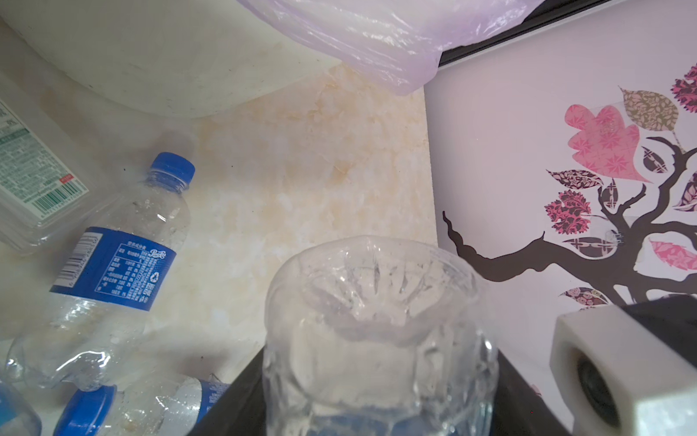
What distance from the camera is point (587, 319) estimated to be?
0.287 ft

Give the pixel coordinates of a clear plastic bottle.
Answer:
(373, 305)

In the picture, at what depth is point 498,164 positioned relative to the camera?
2.113ft

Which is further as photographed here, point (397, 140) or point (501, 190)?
point (501, 190)

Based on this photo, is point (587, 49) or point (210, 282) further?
point (587, 49)

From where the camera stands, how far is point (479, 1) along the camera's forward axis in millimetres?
99

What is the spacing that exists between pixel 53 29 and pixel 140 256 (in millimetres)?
140

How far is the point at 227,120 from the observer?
0.324 m

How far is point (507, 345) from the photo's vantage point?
66.9 centimetres

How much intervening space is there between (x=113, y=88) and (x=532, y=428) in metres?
0.303

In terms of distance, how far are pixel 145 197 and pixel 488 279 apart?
682 millimetres

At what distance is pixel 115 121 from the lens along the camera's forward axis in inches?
10.05

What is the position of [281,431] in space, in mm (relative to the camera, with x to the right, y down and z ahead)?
(-14, 44, 71)

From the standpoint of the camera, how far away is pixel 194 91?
0.708 feet

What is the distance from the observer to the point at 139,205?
0.234 metres

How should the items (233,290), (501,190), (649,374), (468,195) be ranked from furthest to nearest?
(468,195)
(501,190)
(233,290)
(649,374)

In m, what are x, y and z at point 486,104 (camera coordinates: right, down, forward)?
(0.332, -0.254, 0.649)

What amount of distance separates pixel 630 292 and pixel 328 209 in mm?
582
